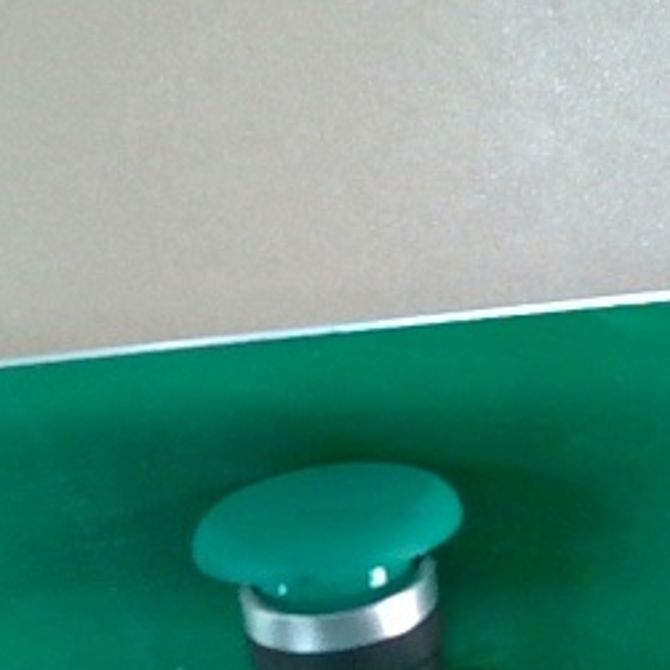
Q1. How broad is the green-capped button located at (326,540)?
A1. 39 millimetres, roughly.

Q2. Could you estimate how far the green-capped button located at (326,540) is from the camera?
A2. Depth: 150 millimetres.

